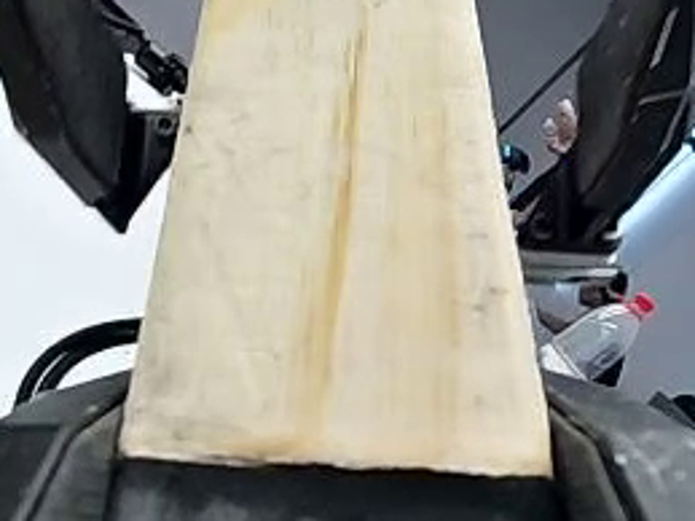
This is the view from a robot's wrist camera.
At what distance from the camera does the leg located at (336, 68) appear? Estimated at 107 mm.
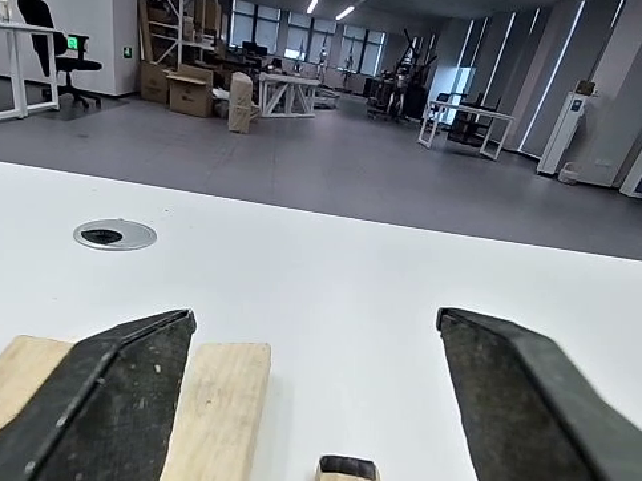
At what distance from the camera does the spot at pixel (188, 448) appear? Estimated at 134 mm.
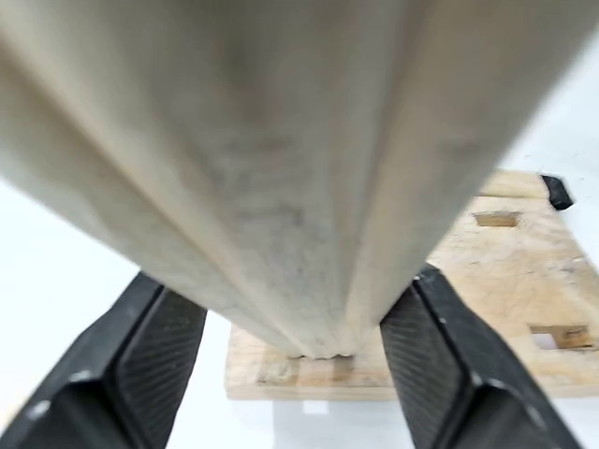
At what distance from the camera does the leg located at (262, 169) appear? Estimated at 37 mm.
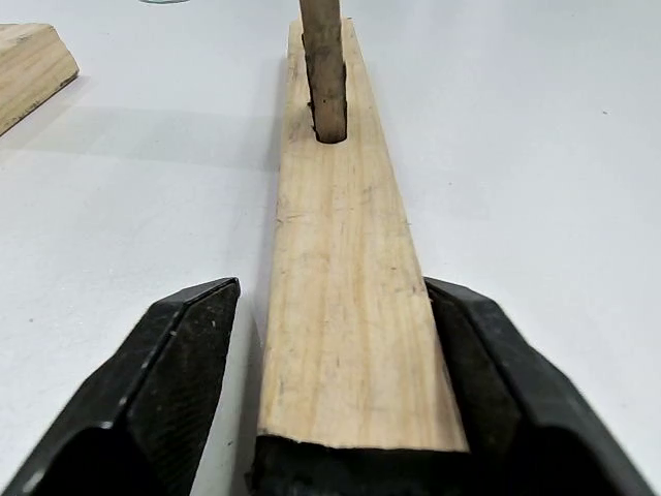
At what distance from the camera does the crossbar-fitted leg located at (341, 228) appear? Estimated at 91 mm.
